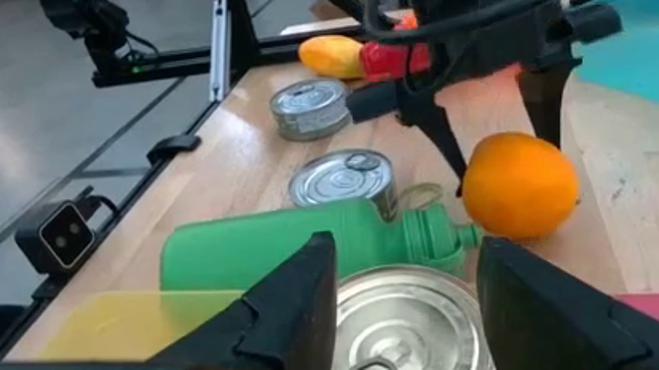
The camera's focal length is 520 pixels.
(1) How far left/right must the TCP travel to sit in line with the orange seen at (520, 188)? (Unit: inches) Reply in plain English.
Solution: The lateral move that lines the hand up with the orange seen at (520, 188) is 3.6 inches to the right.
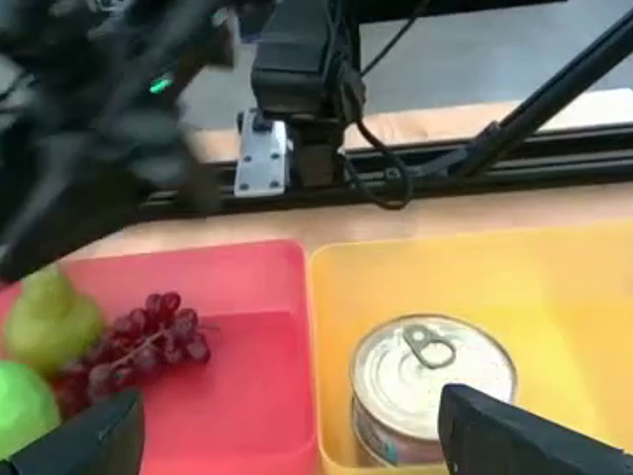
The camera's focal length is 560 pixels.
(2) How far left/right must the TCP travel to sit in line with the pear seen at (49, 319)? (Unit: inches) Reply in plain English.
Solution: The lateral move that lines the hand up with the pear seen at (49, 319) is 5.9 inches to the left.
